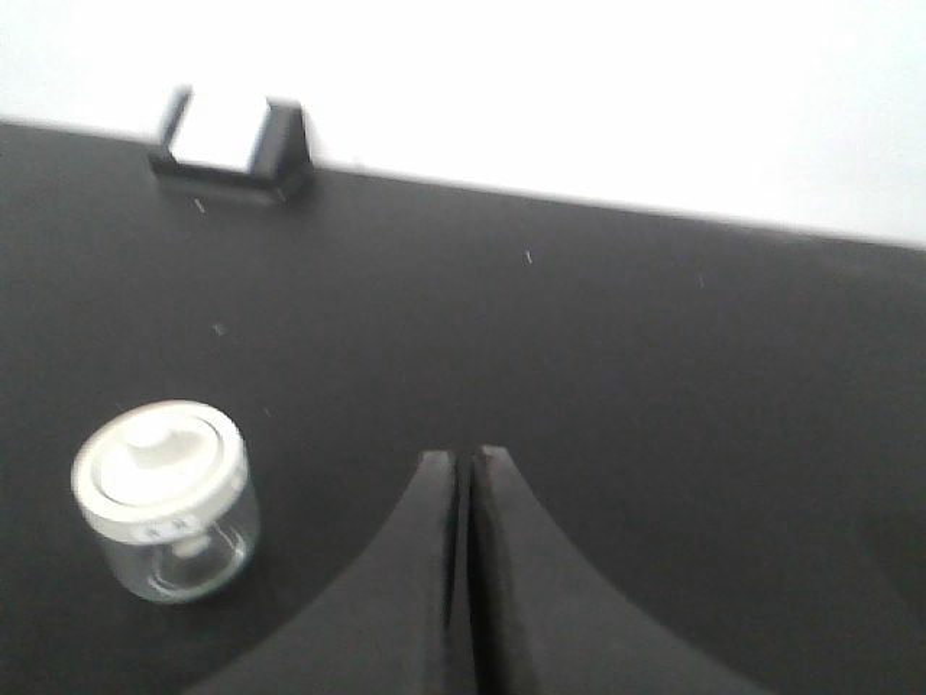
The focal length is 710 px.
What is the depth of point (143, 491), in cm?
34.6
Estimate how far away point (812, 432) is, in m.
0.493
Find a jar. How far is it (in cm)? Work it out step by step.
Location: (164, 500)
Opposite edges: (138, 407), (201, 597)
Span in pixels = √((201 − 138)² + (597 − 407)²) = 200 px
True span ≈ 10.6 cm
Depth = focal length × true span / span in pixels = 710 × 10.6 / 200 = 37.6 cm
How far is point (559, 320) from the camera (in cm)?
59.0
